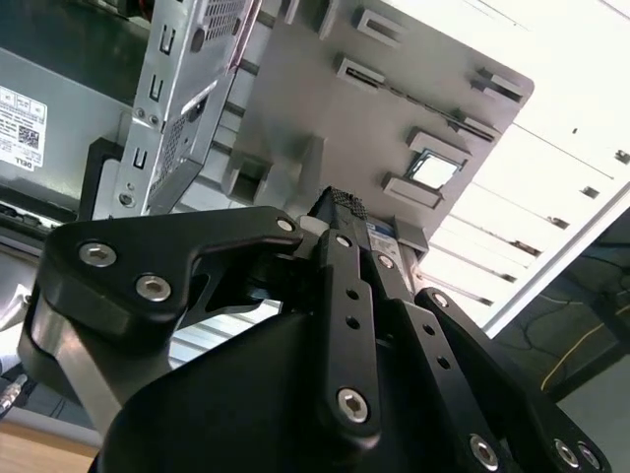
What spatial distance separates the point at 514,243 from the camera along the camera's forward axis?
417 millimetres

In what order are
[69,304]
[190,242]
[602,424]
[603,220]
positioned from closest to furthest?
[69,304], [190,242], [603,220], [602,424]

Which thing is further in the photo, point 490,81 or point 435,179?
point 435,179

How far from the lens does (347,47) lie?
0.313 metres

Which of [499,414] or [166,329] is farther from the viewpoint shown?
[499,414]

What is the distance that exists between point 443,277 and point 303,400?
0.399m

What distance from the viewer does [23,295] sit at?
43.2 centimetres

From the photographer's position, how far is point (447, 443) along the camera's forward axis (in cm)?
6.8

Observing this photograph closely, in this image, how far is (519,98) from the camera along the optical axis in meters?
0.308

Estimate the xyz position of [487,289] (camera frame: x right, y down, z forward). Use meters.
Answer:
(0.200, 0.064, 0.447)

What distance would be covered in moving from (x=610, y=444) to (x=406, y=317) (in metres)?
1.992

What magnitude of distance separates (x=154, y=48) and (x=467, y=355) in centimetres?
17.0

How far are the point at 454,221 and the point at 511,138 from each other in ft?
0.312

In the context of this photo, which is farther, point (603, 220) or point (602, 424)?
point (602, 424)

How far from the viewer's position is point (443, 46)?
1.017ft

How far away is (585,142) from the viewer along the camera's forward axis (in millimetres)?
354

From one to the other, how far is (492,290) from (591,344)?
5.055 ft

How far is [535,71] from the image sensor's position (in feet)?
1.057

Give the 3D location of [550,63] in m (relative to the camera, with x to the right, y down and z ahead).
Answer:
(0.196, -0.141, 0.319)

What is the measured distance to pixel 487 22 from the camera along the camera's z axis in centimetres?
30.4

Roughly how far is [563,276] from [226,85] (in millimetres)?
1442

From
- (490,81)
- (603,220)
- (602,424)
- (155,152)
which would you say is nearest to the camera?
(155,152)

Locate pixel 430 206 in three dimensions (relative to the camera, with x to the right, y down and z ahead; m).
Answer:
(0.113, -0.026, 0.378)
